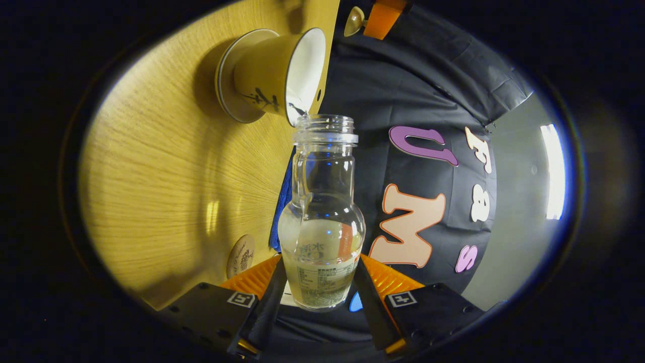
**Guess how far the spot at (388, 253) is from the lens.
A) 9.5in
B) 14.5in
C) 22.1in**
C

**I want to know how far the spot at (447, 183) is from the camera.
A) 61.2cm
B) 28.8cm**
A

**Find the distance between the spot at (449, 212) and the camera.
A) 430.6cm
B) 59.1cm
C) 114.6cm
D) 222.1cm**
B

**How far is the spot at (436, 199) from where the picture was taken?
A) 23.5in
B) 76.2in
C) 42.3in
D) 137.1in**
A

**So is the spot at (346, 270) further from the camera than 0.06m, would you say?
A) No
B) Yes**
B

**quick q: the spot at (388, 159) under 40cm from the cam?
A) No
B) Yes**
A

